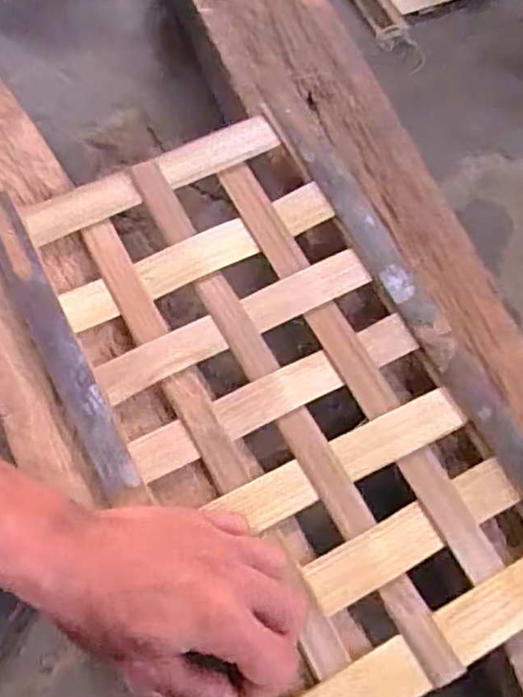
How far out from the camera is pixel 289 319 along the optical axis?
0.406 m

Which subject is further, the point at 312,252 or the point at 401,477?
the point at 312,252

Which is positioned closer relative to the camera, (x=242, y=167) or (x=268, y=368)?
(x=268, y=368)

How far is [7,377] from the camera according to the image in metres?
0.379

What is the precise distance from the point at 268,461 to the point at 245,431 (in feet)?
0.071

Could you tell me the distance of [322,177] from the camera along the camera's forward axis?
0.434 metres

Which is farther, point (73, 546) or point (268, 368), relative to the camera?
point (268, 368)

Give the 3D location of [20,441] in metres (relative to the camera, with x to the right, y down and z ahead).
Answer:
(-0.140, 0.054, 0.364)

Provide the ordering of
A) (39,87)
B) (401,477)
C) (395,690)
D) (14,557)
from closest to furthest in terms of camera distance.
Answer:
(14,557) → (395,690) → (401,477) → (39,87)

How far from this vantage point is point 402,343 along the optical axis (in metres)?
0.412

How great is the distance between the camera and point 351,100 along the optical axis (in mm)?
491

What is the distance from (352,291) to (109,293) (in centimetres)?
15.6

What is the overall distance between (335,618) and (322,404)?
0.117 metres

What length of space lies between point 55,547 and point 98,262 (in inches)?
7.76

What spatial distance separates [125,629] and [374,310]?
0.238 meters

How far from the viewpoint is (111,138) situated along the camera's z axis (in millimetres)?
516

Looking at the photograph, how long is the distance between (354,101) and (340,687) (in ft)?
1.290

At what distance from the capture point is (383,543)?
37.1 cm

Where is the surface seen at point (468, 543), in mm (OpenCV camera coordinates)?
(116, 109, 380)

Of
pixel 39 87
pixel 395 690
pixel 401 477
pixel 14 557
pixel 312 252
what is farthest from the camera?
pixel 39 87

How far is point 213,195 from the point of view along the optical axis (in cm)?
43.9

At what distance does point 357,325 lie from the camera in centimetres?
41.6

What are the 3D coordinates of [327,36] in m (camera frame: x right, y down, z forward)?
(0.053, -0.255, 0.516)
